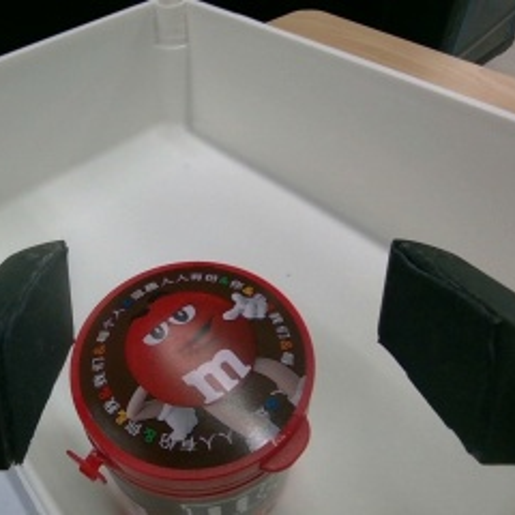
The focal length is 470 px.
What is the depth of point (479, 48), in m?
1.536
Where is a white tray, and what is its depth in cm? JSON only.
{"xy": [174, 136], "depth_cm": 32.0}
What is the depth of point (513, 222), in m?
0.186
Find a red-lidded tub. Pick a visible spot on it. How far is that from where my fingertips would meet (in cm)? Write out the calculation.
Where the fingertips would meet: pixel (237, 284), depth ≈ 11.2 cm
Red-lidded tub: pixel (194, 361), depth ≈ 11.7 cm
Ahead = object depth − fingertip depth = 11.7 − 11.2 = 0.5 cm
Right of the fingertips ≈ -1.0 cm
Down from the fingertips ≈ 2.0 cm
Distance = √(ahead² + right² + down²) = √(0.5² + (-1.0)² + 2.0²) = 2.3 cm
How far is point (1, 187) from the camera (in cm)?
26.8
